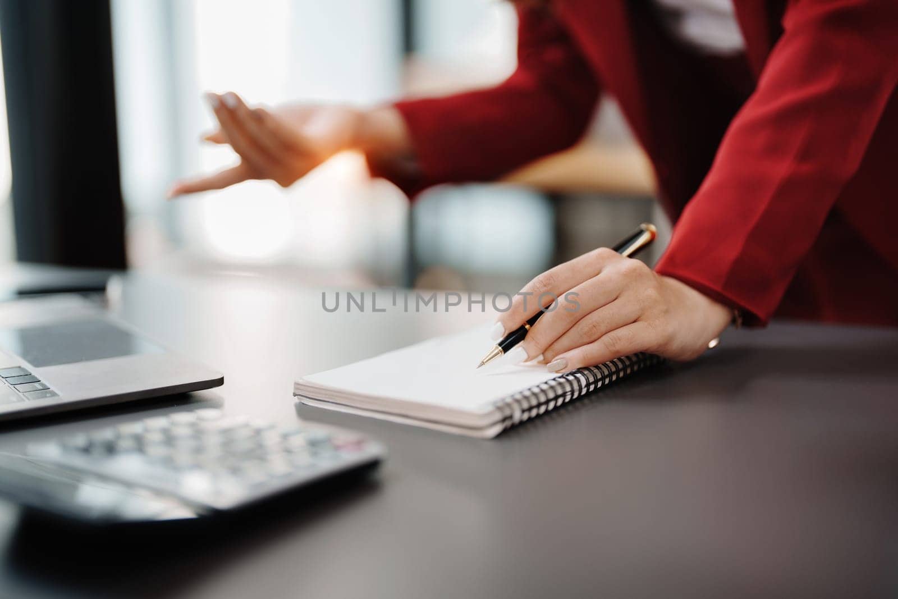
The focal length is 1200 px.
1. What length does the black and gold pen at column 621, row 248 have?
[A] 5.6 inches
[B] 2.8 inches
A
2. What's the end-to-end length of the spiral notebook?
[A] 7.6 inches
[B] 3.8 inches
A
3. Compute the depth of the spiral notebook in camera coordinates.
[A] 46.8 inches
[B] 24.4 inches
B
